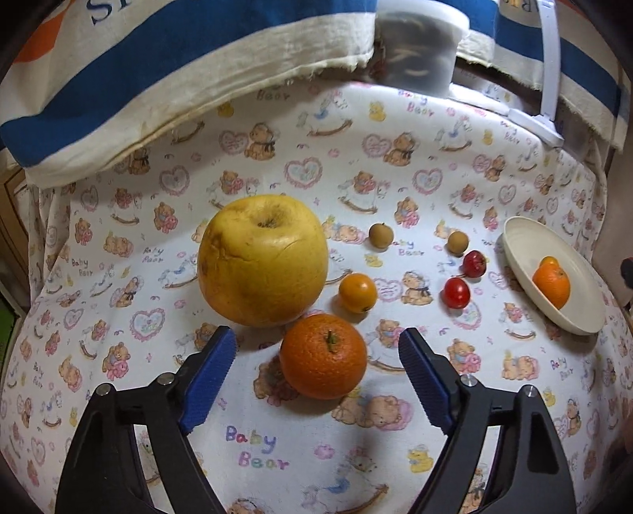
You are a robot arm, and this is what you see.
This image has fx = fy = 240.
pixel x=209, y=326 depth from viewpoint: 0.166m
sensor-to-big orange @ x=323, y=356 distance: 0.115m
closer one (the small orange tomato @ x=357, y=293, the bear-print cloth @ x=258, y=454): the bear-print cloth
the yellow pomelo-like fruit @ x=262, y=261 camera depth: 0.124m
